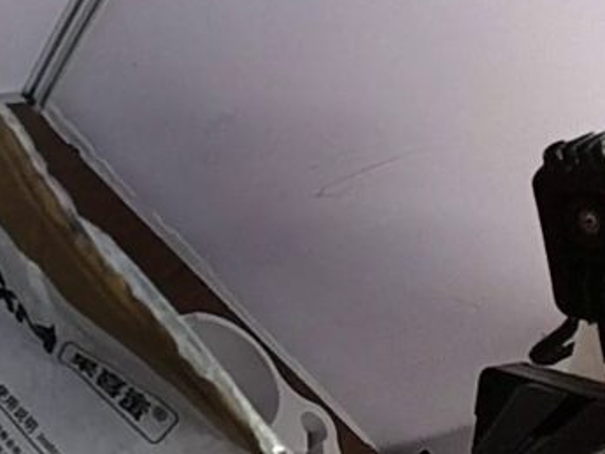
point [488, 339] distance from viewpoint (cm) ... 65
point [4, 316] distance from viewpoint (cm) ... 17
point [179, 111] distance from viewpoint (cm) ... 70
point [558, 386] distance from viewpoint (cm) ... 17
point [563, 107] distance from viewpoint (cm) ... 56
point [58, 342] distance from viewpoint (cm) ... 17
